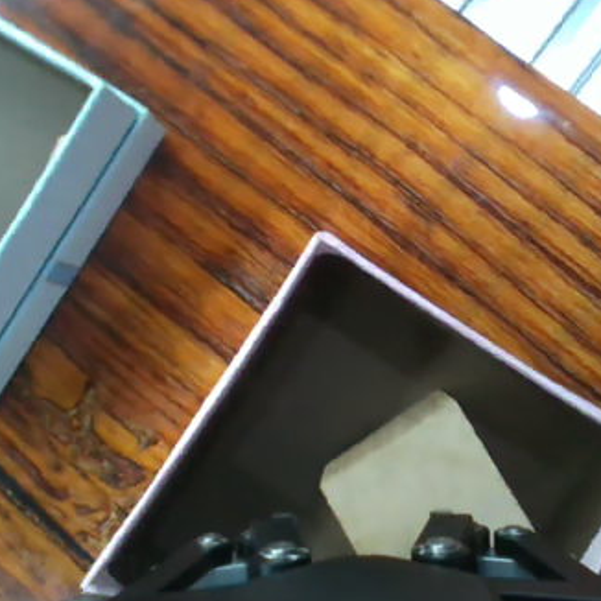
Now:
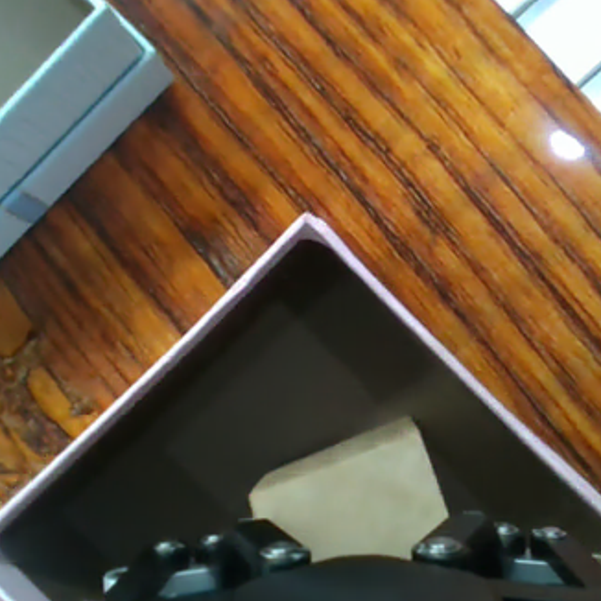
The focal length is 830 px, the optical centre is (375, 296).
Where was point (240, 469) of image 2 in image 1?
[304, 464]
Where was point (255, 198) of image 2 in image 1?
[261, 223]
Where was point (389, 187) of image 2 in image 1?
[380, 189]
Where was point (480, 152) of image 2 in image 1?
[454, 140]
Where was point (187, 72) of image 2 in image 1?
[175, 122]
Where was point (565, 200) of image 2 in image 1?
[539, 168]
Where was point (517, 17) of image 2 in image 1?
[463, 11]
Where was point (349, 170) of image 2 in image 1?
[341, 181]
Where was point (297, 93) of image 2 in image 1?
[280, 120]
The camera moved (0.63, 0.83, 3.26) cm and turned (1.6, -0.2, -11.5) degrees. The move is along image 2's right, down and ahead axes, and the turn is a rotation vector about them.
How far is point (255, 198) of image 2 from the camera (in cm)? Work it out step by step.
In image 1: (261, 223)
Lens distortion: small
Without the rotation = (261, 223) rotated by (-1.6, 0.2, 11.5) degrees = (279, 225)
Disparity in y = 225 - 198 = 27 px
Pixels from centre = 225 - 296 = -71 px
Depth = (focal length × move down - pixels from centre × move ahead) / disparity = (830 × 0.83 - (-71) × 3.26) / 27 = (688.9 - (-231.46)) / 27 = 920.36 / 27 = 34.1 cm
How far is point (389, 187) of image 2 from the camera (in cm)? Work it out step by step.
In image 1: (380, 189)
Lens distortion: small
Without the rotation = (380, 189) rotated by (-1.6, 0.2, 11.5) degrees = (402, 216)
Disparity in y = 216 - 187 = 29 px
Pixels from centre = 216 - 296 = -80 px
Depth = (focal length × move down - pixels from centre × move ahead) / disparity = (830 × 0.83 - (-80) × 3.26) / 29 = (688.9 - (-260.8)) / 29 = 949.7 / 29 = 32.7 cm
